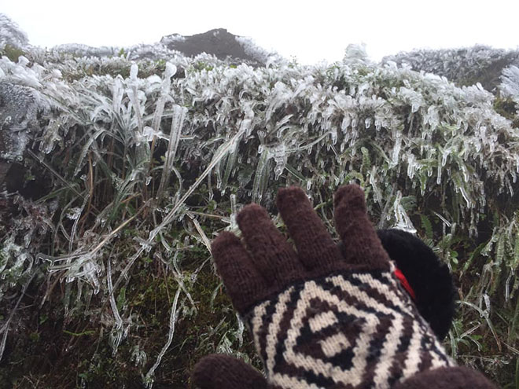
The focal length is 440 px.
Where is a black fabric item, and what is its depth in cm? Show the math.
Location: (424, 277)
Endpoints: (395, 229), (450, 328)
Size in the image = sqrt((450 - 395)^2 + (328 - 229)^2) = 113 px
True size: about 9.4 cm
Depth = focal length * true size / size in the image = 440 * 9.4 / 113 = 36.6 cm
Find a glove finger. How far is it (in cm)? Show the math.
Location: (358, 230)
Endpoints: (341, 187), (373, 269)
Size in the image = sqrt((373 - 341)^2 + (269 - 187)^2) = 88 px
True size: about 7.0 cm
Depth = focal length * true size / size in the image = 440 * 7.0 / 88 = 35.0 cm
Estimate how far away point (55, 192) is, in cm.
52.0
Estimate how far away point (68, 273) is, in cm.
47.3
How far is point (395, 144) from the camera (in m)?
0.52
